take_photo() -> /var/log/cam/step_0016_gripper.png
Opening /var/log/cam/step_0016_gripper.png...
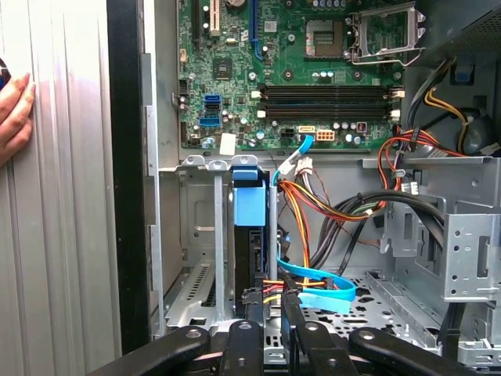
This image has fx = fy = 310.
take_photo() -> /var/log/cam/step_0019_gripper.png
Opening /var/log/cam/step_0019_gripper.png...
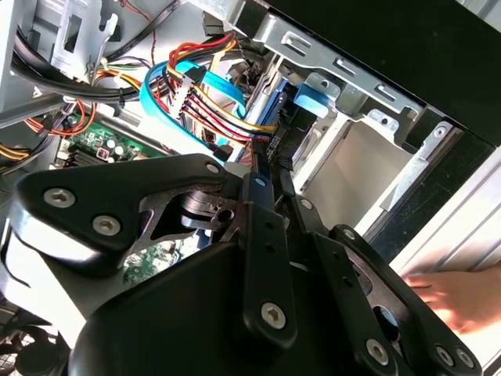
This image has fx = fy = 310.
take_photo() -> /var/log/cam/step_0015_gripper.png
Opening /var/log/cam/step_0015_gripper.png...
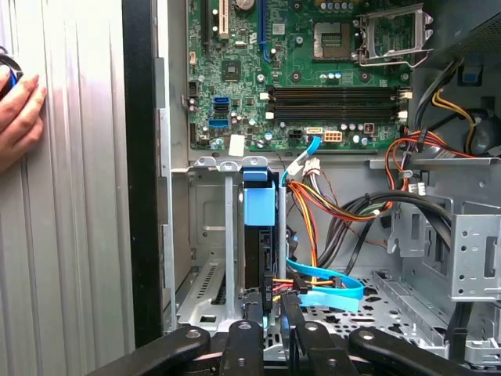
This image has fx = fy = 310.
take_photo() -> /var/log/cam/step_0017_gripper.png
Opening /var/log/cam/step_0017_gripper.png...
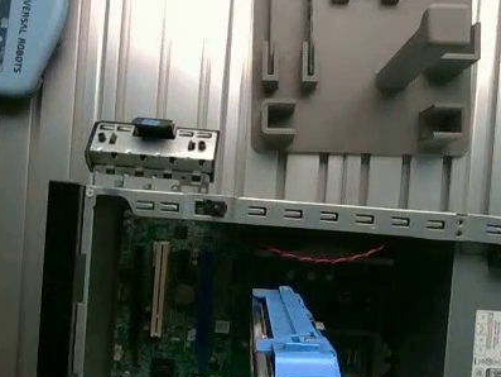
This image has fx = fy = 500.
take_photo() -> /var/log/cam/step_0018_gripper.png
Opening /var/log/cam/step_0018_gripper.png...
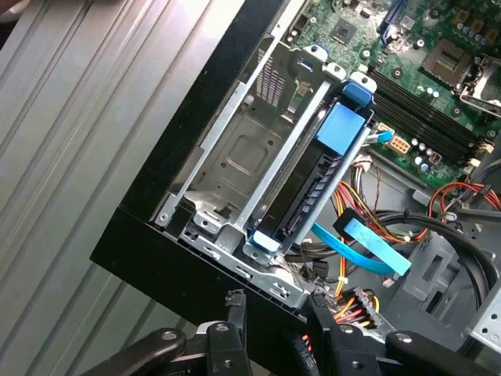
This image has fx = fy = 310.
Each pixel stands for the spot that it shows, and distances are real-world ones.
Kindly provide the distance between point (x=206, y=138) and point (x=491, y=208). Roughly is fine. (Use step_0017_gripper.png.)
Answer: A string stretched from point (x=206, y=138) to point (x=491, y=208) would measure 0.29 metres.
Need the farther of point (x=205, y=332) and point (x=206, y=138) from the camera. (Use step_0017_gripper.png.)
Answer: Of point (x=205, y=332) and point (x=206, y=138), the more remote from the camera is point (x=205, y=332).
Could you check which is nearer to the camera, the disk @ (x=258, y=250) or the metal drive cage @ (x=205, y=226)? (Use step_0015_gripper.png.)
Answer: Of the disk @ (x=258, y=250) and the metal drive cage @ (x=205, y=226), the one in front from the camera's view is the disk.
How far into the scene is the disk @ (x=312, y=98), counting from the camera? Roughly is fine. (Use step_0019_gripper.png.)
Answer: The depth at the disk @ (x=312, y=98) is 0.15 metres.
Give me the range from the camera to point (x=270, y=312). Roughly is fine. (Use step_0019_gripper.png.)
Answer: Point (x=270, y=312) has a depth from the camera of 0.06 metres.
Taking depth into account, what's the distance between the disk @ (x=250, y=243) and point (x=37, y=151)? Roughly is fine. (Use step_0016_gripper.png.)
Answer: The 3D distance between the disk @ (x=250, y=243) and point (x=37, y=151) comes to 0.31 metres.
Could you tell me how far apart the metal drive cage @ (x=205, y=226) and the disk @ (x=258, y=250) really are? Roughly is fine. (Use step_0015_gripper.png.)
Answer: Straight-line distance, the metal drive cage @ (x=205, y=226) to the disk @ (x=258, y=250): 0.17 metres.
